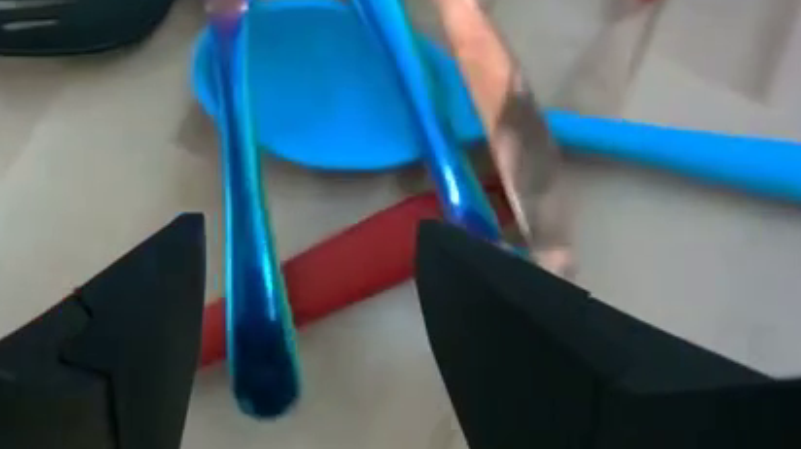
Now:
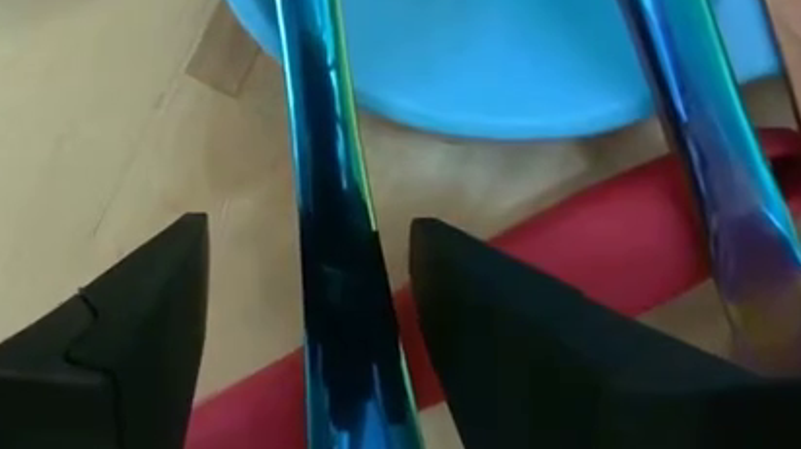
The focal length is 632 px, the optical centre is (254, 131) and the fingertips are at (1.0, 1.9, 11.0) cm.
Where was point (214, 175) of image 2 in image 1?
[183, 199]
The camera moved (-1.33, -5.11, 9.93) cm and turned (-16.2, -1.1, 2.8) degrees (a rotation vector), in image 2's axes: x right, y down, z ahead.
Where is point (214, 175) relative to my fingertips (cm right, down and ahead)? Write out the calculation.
Match in image 1: (183, 199)
Lens distortion: small
Corrected for the turn = (183, 199) rotated by (16.2, 1.1, -2.8) degrees = (194, 22)
Parallax in y = 22 - 175 = -153 px
Pixels from centre = 22 - 131 = -109 px
Depth = (focal length * move down - pixels from centre * move ahead) / parallax = (632 * (-5.11) - (-109) * 9.93) / (-153) = (-3229.52 - (-1082.37)) / (-153) = -2147.15 / (-153) = 14.0 cm
Right of the camera = (x - centre x) * depth / focal length = (214 - 254) * 14.0 / 632 = -0.9 cm
Down from the camera = (y - centre y) * depth / focal length = (175 - 131) * 14.0 / 632 = 1.0 cm
Offset = (right, down, depth) - fingertips = (-0.9, 1.0, 14.0) - (1.0, 1.9, 11.0) = (-1.9, -0.9, 3.0) cm
Between the fingers? no
